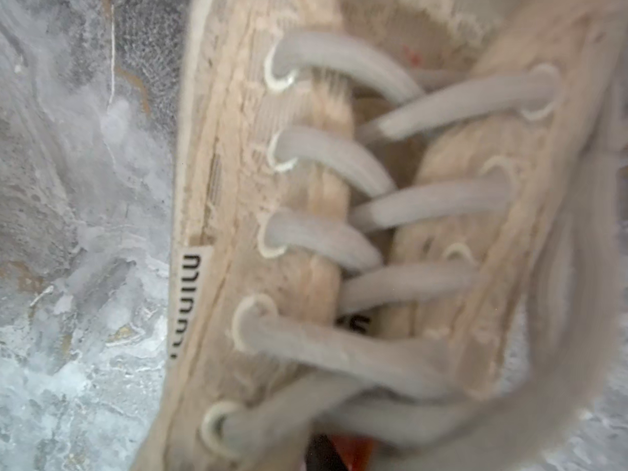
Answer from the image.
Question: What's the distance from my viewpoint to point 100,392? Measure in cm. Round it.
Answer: roughly 14 cm

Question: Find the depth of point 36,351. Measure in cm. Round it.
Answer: roughly 13 cm

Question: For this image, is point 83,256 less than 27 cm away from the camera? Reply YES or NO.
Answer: YES

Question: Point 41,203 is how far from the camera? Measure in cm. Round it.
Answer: roughly 12 cm

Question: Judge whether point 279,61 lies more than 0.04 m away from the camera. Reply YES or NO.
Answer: YES

